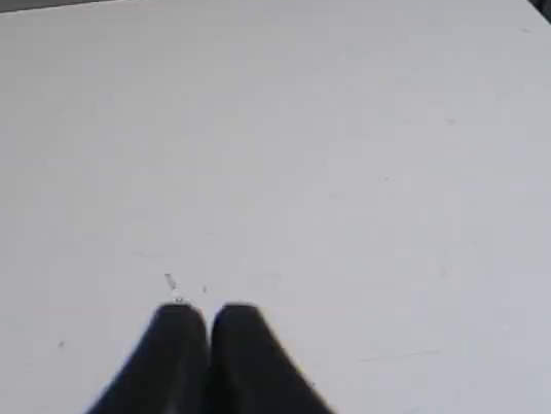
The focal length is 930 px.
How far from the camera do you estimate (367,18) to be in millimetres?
601

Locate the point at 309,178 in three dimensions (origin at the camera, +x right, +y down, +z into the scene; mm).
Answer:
(17, -14, 461)

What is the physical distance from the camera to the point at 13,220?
441mm

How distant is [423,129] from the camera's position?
19.40 inches

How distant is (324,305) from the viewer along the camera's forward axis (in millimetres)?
390

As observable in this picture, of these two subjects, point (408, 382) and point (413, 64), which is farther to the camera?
point (413, 64)

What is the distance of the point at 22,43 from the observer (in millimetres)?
592

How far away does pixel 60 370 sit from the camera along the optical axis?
1.196 ft

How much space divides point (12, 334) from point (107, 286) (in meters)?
0.045

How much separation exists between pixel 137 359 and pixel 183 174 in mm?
371

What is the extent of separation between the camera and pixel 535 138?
1.581 ft

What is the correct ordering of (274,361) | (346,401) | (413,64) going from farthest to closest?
(413,64) > (346,401) > (274,361)

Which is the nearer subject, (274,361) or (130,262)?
(274,361)

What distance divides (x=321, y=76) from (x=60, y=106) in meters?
0.151

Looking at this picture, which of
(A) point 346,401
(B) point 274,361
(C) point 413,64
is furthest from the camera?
(C) point 413,64

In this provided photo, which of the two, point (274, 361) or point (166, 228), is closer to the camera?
point (274, 361)

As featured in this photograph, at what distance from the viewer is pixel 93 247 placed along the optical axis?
1.391 feet

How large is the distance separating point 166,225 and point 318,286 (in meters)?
0.082

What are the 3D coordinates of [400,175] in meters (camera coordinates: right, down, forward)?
(0.060, -0.015, 0.460)

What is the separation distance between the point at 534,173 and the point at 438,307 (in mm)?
107

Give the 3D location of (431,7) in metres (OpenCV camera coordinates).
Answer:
(0.100, -0.129, 0.607)

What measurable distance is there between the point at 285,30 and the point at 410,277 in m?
0.243

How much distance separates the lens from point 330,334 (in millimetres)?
376
